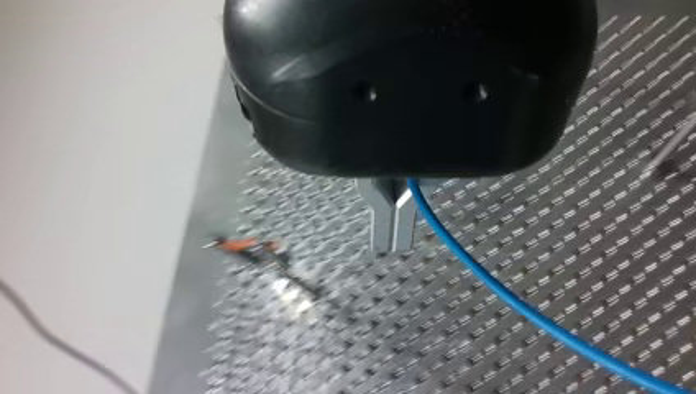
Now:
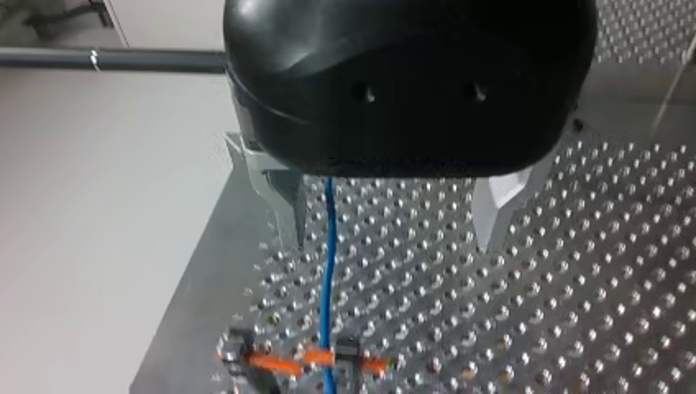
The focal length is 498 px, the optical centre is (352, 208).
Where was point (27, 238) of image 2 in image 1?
[87, 124]
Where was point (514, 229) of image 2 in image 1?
hidden
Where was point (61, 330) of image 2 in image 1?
[128, 192]
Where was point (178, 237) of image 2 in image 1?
[192, 119]
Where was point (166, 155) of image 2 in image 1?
[172, 42]
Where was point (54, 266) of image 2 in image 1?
[112, 146]
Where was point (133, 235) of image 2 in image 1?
[161, 119]
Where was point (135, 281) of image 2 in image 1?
[168, 156]
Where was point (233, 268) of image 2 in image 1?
[232, 146]
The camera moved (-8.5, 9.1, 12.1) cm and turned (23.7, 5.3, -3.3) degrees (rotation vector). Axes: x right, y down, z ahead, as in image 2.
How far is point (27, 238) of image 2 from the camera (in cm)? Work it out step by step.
Match in image 1: (87, 124)
Lens distortion: small
Corrected for the turn = (87, 124) rotated by (-23.7, -5.3, 3.3) degrees = (21, 317)
Parallax in y = 317 - 238 = 79 px
Pixels from centre = 317 - 208 = 109 px
Depth = (focal length * move down - pixels from centre * move ahead) / parallax = (498 * 9.1 - 109 * 12.1) / 79 = (4531.8 - 1318.9) / 79 = 3212.9 / 79 = 40.7 cm
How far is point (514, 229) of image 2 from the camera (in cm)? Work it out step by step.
Match in image 1: hidden, so can't triangulate
Estimated depth ≈ 35.4 cm
